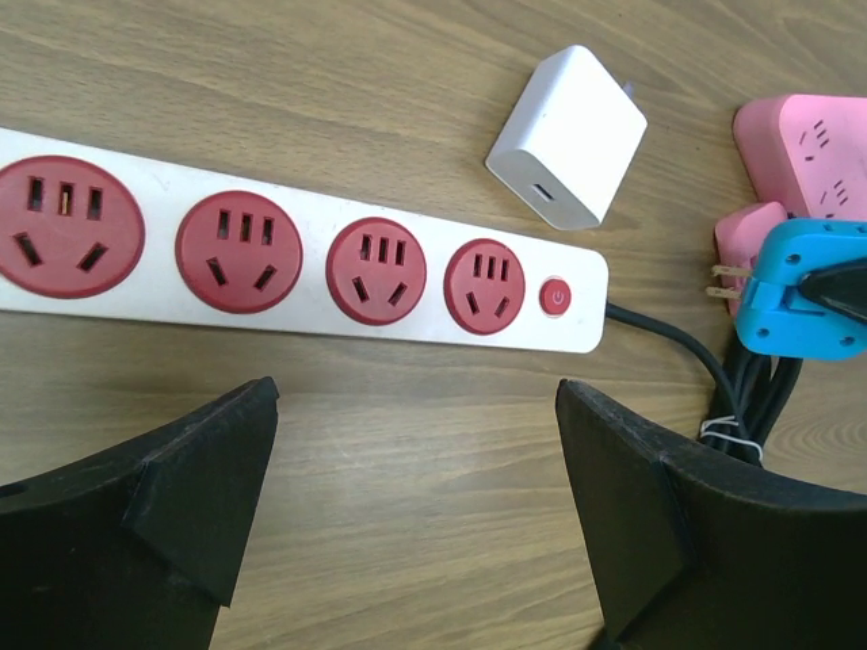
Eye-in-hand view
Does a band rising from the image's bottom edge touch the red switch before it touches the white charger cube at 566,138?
Yes
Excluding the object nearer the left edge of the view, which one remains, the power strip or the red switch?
The red switch
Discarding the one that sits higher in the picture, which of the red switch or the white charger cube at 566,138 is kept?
The red switch
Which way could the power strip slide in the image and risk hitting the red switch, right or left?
Right
